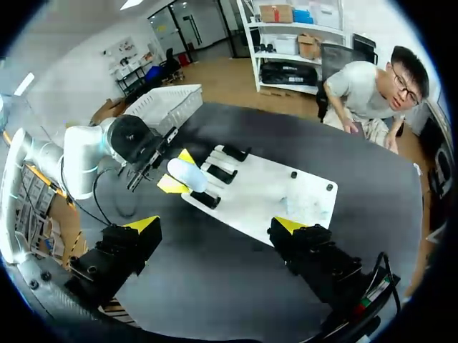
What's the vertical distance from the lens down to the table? ~27.3 centimeters
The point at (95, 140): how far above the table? ~18.1 centimeters
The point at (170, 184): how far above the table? ~12.6 centimeters
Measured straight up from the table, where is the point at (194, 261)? ~0.0 centimeters
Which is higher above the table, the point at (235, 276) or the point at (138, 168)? the point at (138, 168)
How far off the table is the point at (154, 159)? ~12.3 centimeters
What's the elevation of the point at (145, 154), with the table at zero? ~13.6 centimeters
